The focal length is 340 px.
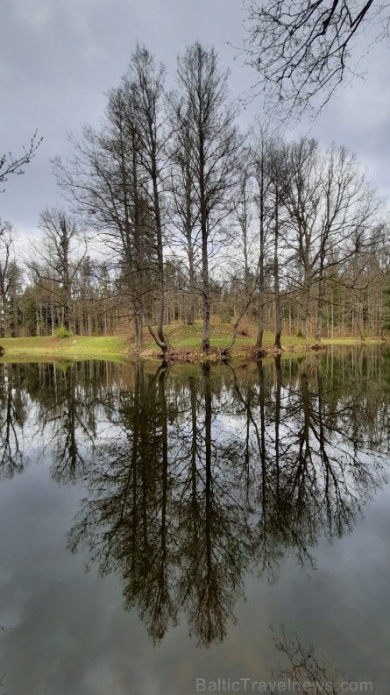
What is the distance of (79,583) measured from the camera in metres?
2.46

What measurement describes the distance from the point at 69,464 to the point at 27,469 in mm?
557

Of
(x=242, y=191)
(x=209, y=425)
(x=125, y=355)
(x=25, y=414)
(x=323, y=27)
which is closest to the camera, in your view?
(x=323, y=27)

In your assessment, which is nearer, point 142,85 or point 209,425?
point 209,425

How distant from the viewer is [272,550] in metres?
2.77

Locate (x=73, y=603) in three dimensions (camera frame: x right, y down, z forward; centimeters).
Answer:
(-81, 171, 227)

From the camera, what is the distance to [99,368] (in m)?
17.3

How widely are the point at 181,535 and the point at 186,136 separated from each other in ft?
58.7

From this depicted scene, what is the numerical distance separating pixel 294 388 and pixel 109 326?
1858 inches

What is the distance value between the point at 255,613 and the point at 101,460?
129 inches

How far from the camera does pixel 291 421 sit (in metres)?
6.27

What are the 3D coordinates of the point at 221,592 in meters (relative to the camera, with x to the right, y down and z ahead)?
(0.18, 1.68, 2.33)

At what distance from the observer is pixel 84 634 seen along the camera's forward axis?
202 centimetres

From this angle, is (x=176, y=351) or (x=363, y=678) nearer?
(x=363, y=678)

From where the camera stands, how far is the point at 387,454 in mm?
4815

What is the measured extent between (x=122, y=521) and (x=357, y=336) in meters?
48.3

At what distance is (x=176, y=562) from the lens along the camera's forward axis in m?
2.60

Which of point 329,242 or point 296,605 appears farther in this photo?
point 329,242

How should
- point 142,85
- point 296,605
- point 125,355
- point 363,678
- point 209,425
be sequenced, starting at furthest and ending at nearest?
point 125,355, point 142,85, point 209,425, point 296,605, point 363,678

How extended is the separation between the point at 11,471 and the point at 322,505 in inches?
159

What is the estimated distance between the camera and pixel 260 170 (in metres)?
20.7

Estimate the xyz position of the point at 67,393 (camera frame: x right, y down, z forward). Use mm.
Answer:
(-3823, 1398, 10192)

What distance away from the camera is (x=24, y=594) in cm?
238
